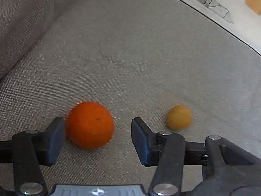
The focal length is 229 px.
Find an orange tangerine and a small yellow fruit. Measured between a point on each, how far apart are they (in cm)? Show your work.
Orange tangerine: pixel (90, 125), depth: about 17.0 cm
Small yellow fruit: pixel (178, 116), depth: about 21.8 cm
Gap in the image plane: about 8.7 cm
Depth gap = 21.8 - 17.0 = 4.8 cm
Distance = sqrt(gap in the image plane^2 + depth gap^2) = sqrt(8.7^2 + 4.8^2) = 9.9 cm
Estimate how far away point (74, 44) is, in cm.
22.9
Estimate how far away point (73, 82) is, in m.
0.208
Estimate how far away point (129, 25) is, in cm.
29.2
